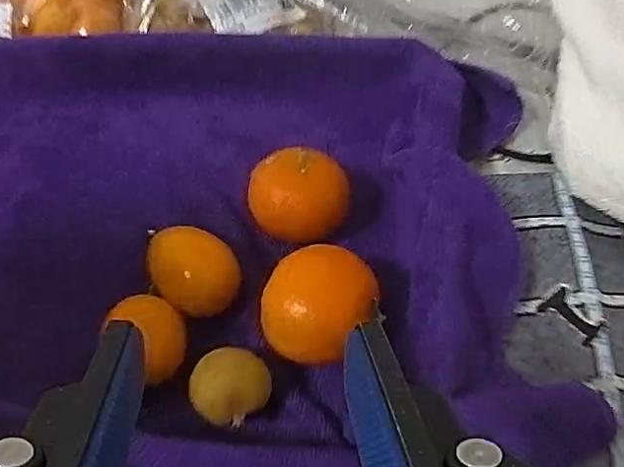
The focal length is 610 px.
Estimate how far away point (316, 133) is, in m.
0.292
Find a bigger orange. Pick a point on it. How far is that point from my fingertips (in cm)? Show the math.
Where the fingertips would meet: pixel (250, 352), depth ≈ 12.9 cm
Bigger orange: pixel (321, 290), depth ≈ 19.5 cm
Ahead = object depth - fingertip depth = 19.5 - 12.9 = 6.6 cm
Right of the fingertips ≈ 2.4 cm
Down from the fingertips ≈ -0.2 cm
Total distance = √(ahead² + right² + down²) = √(6.6² + 2.4² + (-0.2)²) = 7.0 cm
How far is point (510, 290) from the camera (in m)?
0.208
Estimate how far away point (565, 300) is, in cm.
21.6
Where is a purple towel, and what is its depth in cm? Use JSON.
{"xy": [59, 152], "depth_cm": 30.3}
